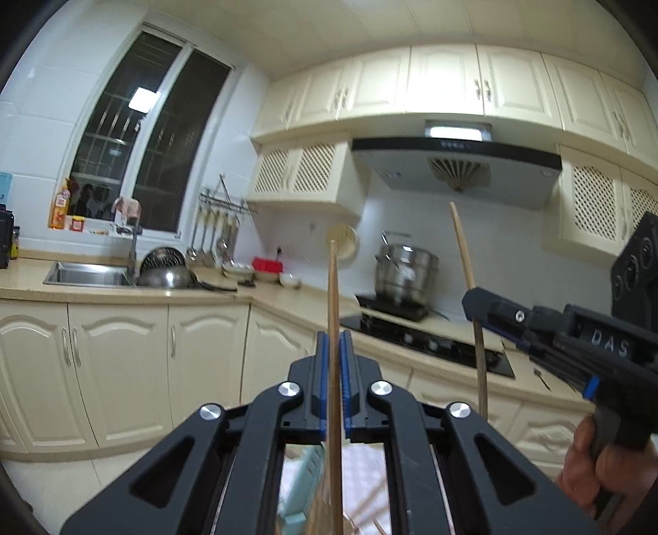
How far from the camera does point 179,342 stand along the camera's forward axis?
0.893 metres

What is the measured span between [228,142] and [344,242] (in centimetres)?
104.4

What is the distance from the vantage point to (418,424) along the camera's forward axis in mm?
62

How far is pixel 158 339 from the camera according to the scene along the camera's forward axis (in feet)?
2.650

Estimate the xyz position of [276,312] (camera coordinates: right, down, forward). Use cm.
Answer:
(-24.0, 16.1, 109.2)

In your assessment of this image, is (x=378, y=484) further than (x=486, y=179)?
No

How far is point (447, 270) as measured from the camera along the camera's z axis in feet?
4.130

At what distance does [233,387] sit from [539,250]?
1764 mm

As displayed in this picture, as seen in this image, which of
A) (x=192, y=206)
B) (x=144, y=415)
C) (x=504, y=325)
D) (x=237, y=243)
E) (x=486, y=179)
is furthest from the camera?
(x=237, y=243)

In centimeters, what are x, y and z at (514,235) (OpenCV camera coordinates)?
(95.5, -20.8, 105.8)

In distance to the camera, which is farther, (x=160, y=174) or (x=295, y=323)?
(x=160, y=174)

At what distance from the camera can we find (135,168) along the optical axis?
1.037m

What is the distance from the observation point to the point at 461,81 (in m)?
0.793

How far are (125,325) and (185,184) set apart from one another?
104.7cm

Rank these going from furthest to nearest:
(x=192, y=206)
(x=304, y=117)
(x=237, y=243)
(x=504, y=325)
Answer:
(x=237, y=243), (x=192, y=206), (x=304, y=117), (x=504, y=325)

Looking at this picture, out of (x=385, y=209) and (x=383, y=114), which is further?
(x=385, y=209)

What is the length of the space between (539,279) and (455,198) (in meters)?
0.641

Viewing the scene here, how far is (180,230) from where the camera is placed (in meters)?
1.401

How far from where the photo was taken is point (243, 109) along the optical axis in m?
1.434

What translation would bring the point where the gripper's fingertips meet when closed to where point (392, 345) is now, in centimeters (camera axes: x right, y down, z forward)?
(21.6, 21.4, 72.4)

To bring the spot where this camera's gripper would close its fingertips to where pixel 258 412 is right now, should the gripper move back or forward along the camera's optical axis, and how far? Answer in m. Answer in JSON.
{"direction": "back", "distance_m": 0.062}

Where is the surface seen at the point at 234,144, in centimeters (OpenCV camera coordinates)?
(-66.7, -89.9, 147.7)

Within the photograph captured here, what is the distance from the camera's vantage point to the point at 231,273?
154.4cm

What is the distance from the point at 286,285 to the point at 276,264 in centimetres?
17.5

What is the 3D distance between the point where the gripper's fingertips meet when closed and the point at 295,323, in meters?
0.935

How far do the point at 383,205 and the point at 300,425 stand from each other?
1.514m

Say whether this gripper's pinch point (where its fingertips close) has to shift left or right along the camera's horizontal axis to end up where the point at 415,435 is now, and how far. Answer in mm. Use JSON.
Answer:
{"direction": "right", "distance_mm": 24}
